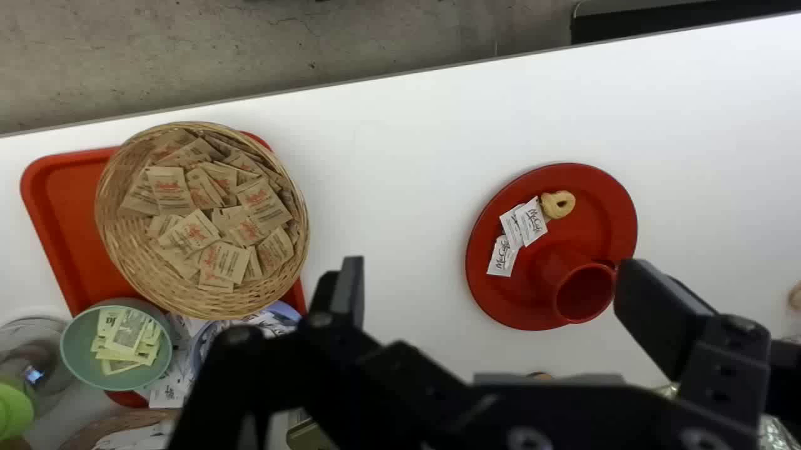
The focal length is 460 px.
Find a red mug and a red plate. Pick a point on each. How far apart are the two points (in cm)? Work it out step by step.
Red mug: pixel (585, 294), depth ≈ 65.1 cm
Red plate: pixel (601, 207), depth ≈ 65.7 cm
Difference in the image plane ≈ 12.7 cm
Depth difference = 65.7 − 65.1 = 0.6 cm
Total distance = √(difference in the image plane² + depth difference²) = √(12.7² + 0.6²) = 12.7 cm
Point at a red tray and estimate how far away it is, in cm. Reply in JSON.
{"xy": [59, 212], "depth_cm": 51.3}
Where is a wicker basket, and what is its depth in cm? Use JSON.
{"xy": [295, 250], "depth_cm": 51.2}
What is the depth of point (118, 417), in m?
0.56
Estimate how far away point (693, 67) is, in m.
0.62
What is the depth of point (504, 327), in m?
0.71
